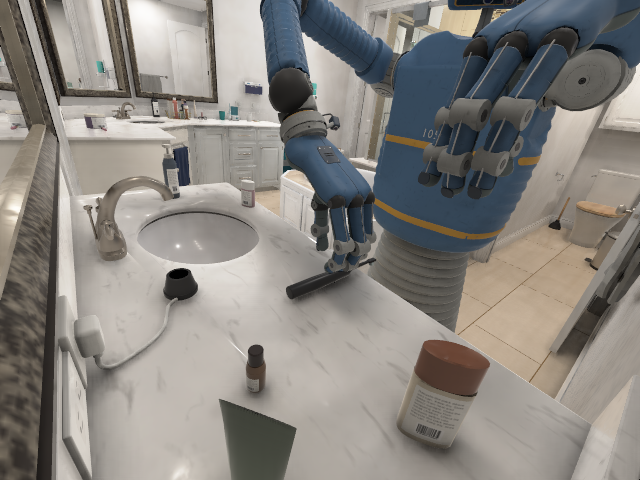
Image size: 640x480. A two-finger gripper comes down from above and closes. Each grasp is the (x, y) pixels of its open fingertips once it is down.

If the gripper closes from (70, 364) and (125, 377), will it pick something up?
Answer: No

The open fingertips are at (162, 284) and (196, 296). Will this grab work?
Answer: Yes

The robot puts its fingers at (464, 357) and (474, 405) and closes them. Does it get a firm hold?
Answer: Yes

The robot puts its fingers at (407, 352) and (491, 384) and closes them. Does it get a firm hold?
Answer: Yes

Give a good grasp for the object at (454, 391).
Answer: [[407, 361], [489, 388]]

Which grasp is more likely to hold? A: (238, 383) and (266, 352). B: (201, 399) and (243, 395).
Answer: A

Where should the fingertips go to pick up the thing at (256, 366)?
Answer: [[237, 370], [273, 367]]

